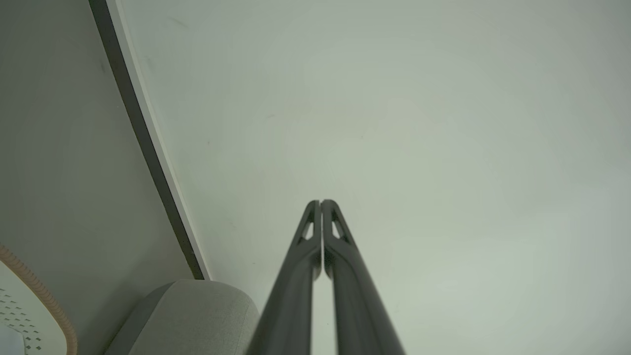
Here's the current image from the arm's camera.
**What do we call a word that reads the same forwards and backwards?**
A word that reads the same in both directions is called a palindrome.

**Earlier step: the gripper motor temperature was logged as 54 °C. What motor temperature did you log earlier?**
The gripper motor temperature was logged as 54 °C.

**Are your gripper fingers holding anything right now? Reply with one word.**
No

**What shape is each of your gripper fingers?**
Long and tapered

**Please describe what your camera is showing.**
My two gripper fingers point toward a plain pale surface, with a darker strip, a rounded grey object and part of a perforated cream item on the left side.

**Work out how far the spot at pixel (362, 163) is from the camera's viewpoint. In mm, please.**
676 mm

